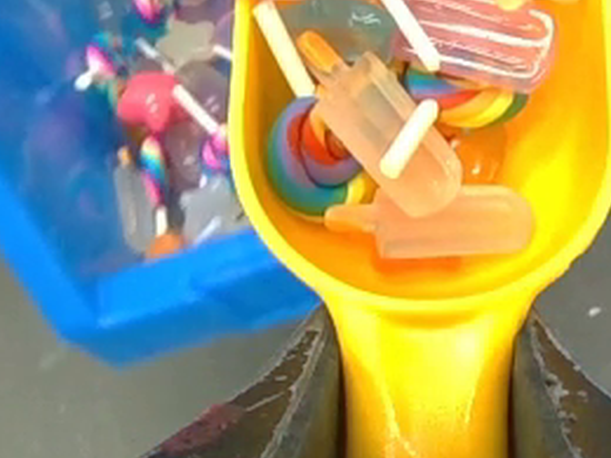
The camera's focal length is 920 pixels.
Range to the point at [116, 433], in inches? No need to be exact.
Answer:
15 in.
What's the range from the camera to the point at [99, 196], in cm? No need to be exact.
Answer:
28 cm.
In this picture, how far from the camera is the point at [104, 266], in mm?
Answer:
268 mm.
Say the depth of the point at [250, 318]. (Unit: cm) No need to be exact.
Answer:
28 cm.
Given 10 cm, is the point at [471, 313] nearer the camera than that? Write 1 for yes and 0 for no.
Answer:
0
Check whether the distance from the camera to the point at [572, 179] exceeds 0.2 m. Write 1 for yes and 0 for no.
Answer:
0
